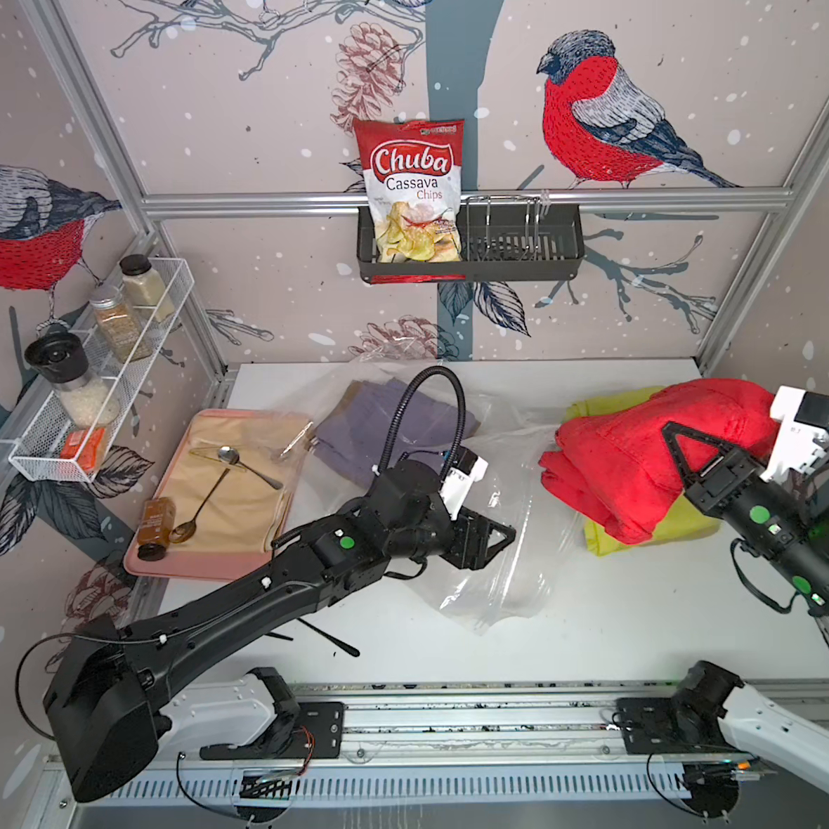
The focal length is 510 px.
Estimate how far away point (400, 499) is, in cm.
55.2
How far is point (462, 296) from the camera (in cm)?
116.3
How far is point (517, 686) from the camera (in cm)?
81.1
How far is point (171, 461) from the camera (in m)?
1.048
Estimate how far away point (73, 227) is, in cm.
80.9
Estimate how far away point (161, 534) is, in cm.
91.8
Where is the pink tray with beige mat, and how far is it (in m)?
(227, 480), 1.027 m
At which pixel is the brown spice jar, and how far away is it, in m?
(119, 325), 0.754 m
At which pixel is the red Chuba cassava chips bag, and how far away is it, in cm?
(413, 171), 83.9 cm
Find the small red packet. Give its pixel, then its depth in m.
(84, 447), 0.646 m
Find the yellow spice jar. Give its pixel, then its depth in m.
(142, 286), 0.818 m
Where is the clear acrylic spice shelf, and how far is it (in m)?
(62, 436), 0.710 m
